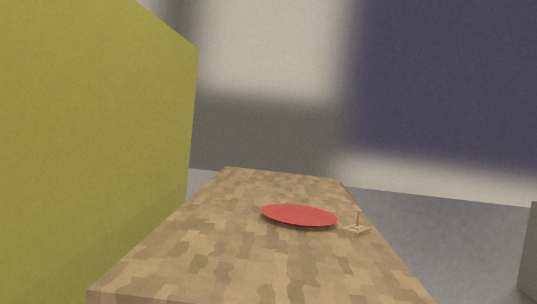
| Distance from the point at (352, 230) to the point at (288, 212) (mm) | 214 |
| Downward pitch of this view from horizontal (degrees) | 6 |
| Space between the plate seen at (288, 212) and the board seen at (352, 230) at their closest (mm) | 25 |
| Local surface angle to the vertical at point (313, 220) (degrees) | 90 |
